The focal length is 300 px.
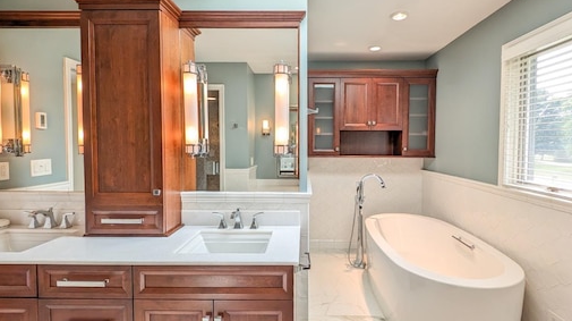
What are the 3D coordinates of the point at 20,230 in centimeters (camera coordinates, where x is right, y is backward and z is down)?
(-174, -208, 46)

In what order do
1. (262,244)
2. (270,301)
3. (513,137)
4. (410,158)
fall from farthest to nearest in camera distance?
(410,158)
(513,137)
(262,244)
(270,301)

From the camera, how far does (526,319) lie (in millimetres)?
2053

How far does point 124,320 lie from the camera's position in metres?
1.52

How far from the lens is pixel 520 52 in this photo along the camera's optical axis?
82.1 inches

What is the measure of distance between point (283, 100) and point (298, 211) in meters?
0.77

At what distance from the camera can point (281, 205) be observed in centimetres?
205

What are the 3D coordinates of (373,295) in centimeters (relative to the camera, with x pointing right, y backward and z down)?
(80, -273, 123)

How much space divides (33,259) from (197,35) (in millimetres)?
1567

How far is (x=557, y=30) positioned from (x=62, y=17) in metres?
3.22

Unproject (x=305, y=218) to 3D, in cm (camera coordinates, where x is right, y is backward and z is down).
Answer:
(14, -205, 39)

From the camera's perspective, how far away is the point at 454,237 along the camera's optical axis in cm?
269

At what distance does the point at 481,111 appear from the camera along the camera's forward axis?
259 cm

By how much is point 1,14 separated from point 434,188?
13.5 feet

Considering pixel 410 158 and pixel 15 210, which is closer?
pixel 15 210

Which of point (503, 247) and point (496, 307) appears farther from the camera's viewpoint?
point (503, 247)

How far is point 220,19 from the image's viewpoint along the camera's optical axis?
2026 millimetres

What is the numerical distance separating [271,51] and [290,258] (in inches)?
53.9

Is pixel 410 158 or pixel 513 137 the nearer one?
pixel 513 137

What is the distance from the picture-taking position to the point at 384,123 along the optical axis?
3597 mm

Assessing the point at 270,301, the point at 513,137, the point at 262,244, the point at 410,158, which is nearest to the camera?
the point at 270,301

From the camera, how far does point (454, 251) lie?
106 inches

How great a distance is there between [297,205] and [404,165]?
2323mm
